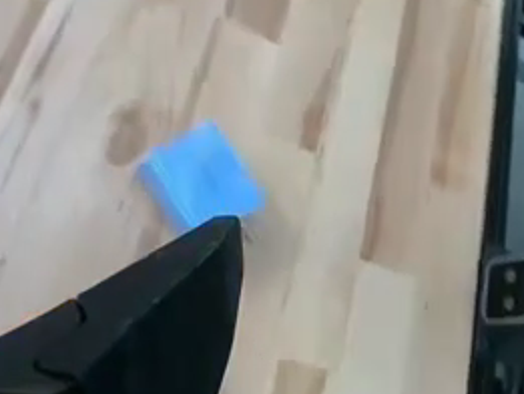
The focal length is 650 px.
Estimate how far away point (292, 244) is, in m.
0.390
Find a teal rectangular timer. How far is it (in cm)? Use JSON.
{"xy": [193, 175], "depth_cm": 34.4}
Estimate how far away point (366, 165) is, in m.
0.436
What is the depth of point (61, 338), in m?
0.065
